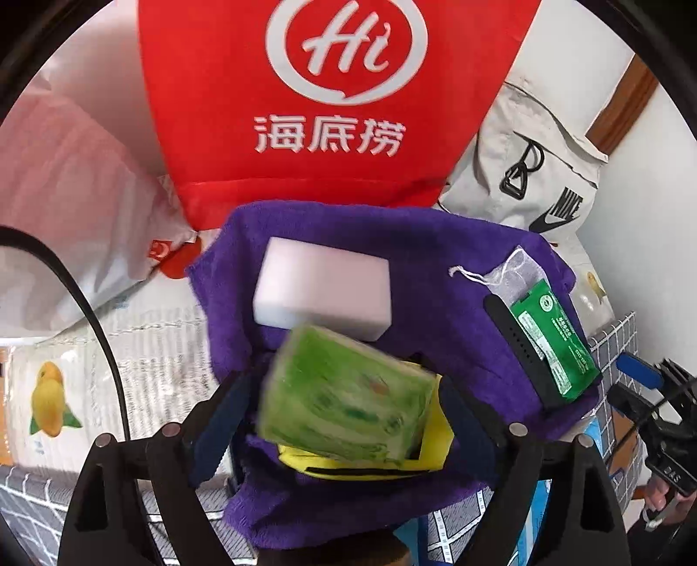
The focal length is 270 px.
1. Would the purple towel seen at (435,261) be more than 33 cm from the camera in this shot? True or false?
false
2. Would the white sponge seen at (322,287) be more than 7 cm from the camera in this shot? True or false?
true
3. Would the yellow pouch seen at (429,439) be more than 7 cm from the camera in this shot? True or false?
true
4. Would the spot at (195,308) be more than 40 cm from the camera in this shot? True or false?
false
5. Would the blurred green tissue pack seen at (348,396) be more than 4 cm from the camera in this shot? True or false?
true
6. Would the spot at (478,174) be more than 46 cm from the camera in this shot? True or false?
false
